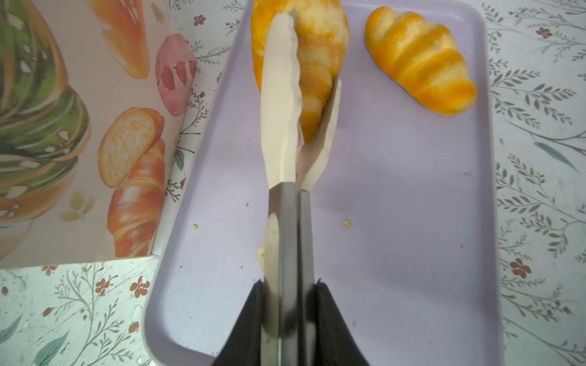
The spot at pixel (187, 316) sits 17 centimeters from the camera.
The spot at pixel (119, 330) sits 18 centimeters from the camera.
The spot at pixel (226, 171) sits 20 centimeters from the camera.
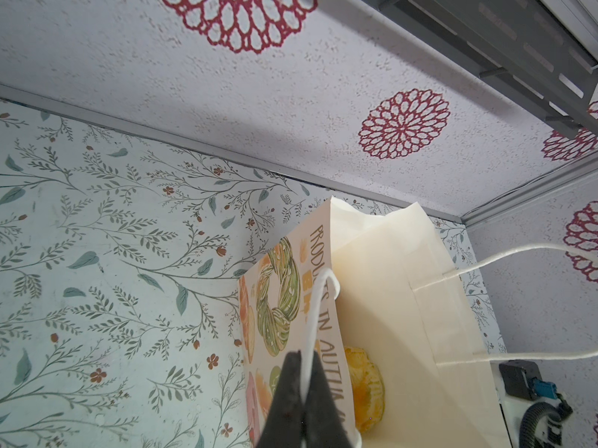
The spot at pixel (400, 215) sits 24 centimeters from the camera.
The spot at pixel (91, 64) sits 37 centimeters from the camera.
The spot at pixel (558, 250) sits 62 centimeters from the camera.
